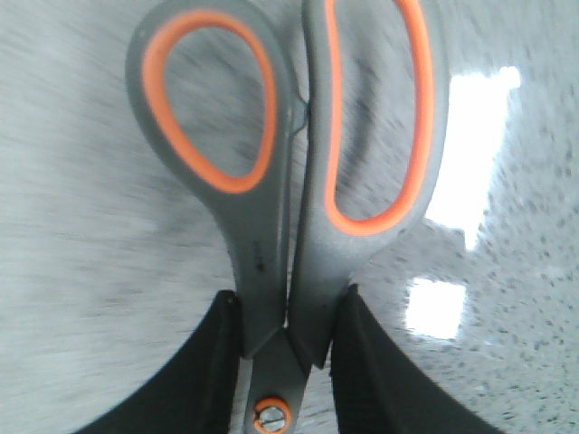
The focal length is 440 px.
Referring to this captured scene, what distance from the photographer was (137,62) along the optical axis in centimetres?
10.2

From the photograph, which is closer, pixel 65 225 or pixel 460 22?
pixel 460 22

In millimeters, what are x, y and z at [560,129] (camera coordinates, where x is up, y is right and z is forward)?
(25, 97, 161)

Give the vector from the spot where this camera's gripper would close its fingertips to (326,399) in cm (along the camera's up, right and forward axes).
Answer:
(-5.2, 1.6, 7.5)

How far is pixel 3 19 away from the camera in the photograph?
179mm

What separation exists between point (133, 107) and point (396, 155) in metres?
0.101

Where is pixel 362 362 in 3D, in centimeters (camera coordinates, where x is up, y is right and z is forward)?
(-3.0, 1.3, 8.3)

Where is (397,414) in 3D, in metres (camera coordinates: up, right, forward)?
(-0.032, 0.016, 0.066)

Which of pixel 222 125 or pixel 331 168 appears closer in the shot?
pixel 331 168

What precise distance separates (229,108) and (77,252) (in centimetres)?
9.2

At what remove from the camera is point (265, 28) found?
0.323 feet

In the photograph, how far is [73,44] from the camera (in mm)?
178

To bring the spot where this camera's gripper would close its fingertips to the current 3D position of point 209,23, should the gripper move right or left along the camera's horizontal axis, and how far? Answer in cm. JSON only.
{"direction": "left", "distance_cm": 1.8}

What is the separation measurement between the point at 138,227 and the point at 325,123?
0.117m

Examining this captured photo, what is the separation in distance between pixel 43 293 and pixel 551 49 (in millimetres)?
225

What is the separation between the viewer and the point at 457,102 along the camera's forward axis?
16.4 cm

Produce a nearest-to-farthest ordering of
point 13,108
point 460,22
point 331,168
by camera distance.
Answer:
1. point 331,168
2. point 460,22
3. point 13,108

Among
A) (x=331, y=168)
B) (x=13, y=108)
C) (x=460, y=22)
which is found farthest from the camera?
(x=13, y=108)

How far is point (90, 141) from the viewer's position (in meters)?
0.185

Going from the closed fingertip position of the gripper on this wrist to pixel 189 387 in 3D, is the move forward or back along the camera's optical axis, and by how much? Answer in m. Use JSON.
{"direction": "back", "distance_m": 0.044}

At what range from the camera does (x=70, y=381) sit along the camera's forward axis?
206 mm

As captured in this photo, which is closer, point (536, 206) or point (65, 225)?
point (536, 206)

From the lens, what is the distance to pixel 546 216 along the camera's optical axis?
16.6cm

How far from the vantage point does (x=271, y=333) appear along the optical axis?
11.2cm

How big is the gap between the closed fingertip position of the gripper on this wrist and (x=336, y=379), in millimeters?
18

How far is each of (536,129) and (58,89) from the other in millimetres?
185
